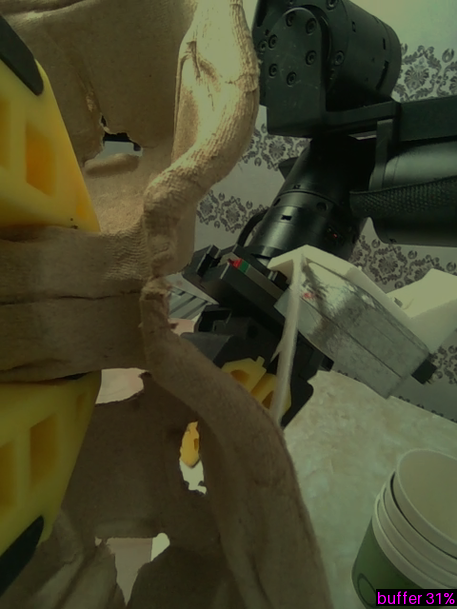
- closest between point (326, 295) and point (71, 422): Point (71, 422).
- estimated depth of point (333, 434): 54.3 cm.
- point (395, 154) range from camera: 18.2 cm.
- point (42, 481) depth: 6.4 cm.
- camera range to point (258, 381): 18.0 cm.
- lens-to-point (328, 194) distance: 20.9 cm.
